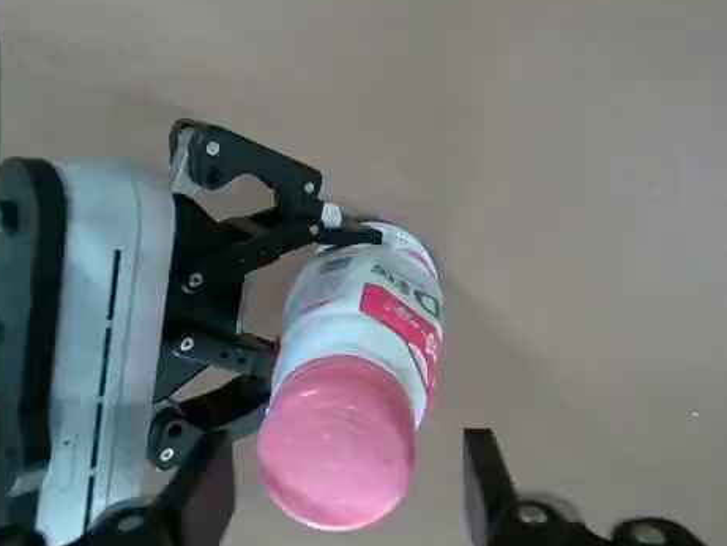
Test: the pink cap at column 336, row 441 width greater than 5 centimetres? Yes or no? No.
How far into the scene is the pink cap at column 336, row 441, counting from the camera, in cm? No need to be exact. 14 centimetres.
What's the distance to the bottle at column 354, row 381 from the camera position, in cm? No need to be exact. 15 centimetres.
